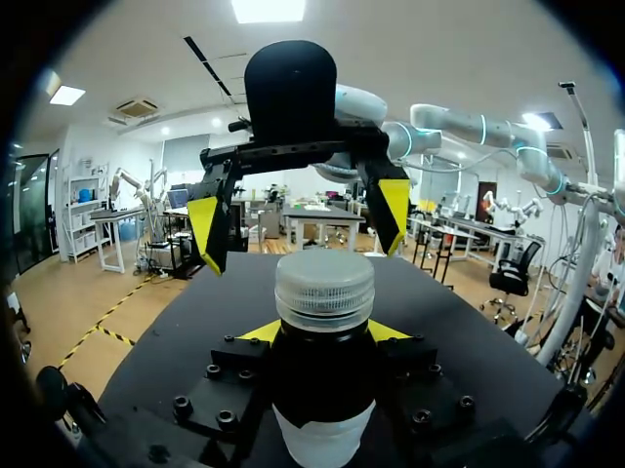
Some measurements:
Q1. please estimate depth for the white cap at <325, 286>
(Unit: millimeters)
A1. 72

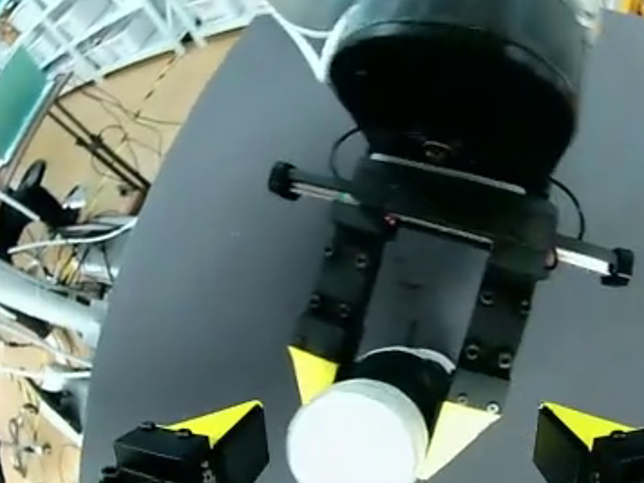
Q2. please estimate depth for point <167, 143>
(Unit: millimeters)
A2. 1811

